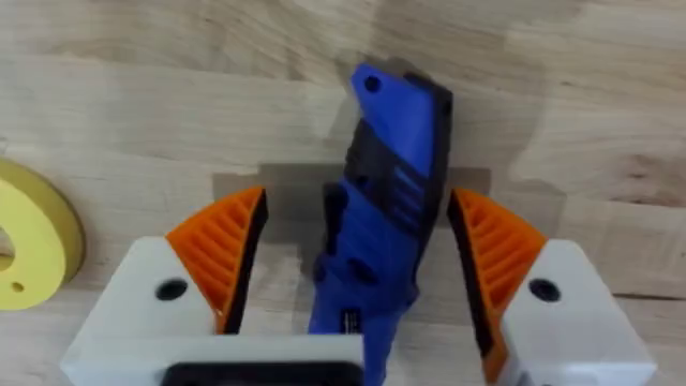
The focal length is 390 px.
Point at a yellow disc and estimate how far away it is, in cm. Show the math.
Location: (39, 220)
Endpoints: (41, 177), (41, 301)
Apparent span = 301 - 177 = 124 px
Physical span ~ 7.1 cm
Depth = focal length * physical span / apparent span = 390 * 7.1 / 124 = 22.3 cm
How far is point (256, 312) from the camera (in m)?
0.24
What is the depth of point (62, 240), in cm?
20.9
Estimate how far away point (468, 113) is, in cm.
19.8
